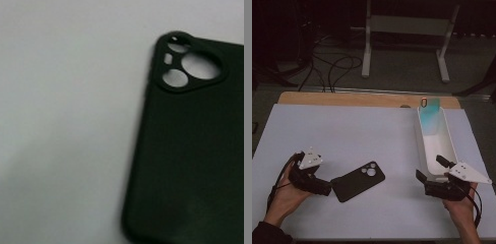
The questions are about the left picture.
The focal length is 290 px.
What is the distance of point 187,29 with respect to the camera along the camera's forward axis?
0.841 ft

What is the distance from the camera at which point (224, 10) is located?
0.899ft

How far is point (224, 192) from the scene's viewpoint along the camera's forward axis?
0.17 metres

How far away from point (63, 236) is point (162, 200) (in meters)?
0.06

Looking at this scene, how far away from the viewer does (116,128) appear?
197mm

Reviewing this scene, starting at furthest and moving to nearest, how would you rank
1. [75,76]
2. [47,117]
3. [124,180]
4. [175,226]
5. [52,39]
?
[52,39] → [75,76] → [47,117] → [124,180] → [175,226]

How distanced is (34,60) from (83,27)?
0.06 metres

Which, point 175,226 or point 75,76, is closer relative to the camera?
point 175,226

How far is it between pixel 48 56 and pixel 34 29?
36mm

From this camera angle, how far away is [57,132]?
0.629 ft

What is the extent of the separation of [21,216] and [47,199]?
0.02 metres

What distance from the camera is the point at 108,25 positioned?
254mm

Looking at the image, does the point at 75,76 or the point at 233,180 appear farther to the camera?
the point at 75,76

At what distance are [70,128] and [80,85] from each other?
1.49 inches

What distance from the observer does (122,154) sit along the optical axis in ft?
0.61

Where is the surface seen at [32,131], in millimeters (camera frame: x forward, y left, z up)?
(191, 61, -6)

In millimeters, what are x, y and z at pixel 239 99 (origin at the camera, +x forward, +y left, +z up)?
(206, -79, 15)

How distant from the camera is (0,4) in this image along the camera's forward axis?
0.26 meters

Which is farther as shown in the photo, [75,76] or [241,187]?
[75,76]

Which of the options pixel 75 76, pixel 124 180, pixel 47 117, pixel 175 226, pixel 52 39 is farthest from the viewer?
pixel 52 39

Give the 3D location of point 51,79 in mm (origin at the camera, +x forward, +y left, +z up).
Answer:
(217, 54, 32)

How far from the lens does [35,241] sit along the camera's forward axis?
0.15 metres

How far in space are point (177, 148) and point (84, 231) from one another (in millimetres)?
74
